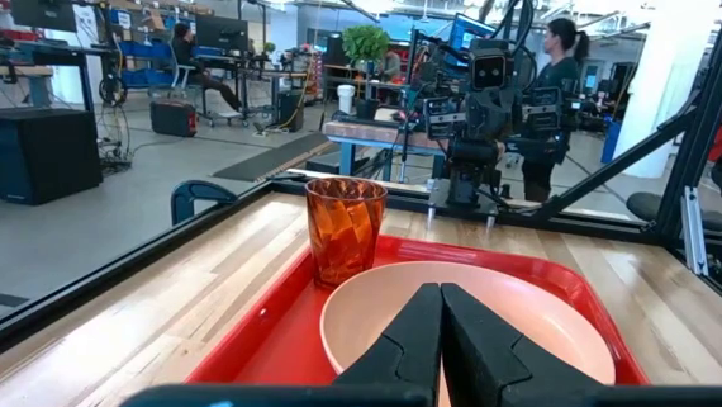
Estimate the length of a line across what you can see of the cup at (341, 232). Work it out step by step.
True size: about 7.6 cm
Edge pixels: (309, 232), (378, 232)
Apparent size = 378 - 309 = 69 px
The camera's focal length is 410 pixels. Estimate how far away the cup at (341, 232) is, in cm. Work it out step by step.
Distance = focal length * true size / apparent size = 410 * 7.6 / 69 = 45.2 cm
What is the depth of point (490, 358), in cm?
6.7
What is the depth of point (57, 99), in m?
3.418
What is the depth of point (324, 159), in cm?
290.5
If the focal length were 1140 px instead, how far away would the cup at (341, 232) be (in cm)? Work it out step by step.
Distance = focal length * true size / apparent size = 1140 * 7.6 / 69 = 125.6 cm
